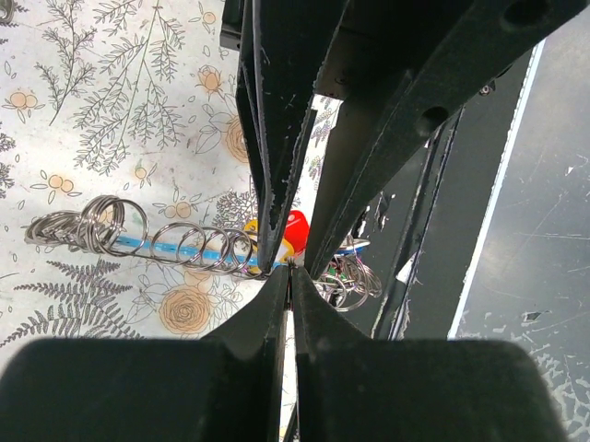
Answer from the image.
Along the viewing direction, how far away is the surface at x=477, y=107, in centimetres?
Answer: 33.5 cm
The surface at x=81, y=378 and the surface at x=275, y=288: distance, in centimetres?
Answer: 8.2 cm
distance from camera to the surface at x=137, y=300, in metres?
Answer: 0.274 m
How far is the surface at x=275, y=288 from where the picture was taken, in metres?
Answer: 0.113 m
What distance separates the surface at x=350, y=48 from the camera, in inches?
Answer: 4.3 in
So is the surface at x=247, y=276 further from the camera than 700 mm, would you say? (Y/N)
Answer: N
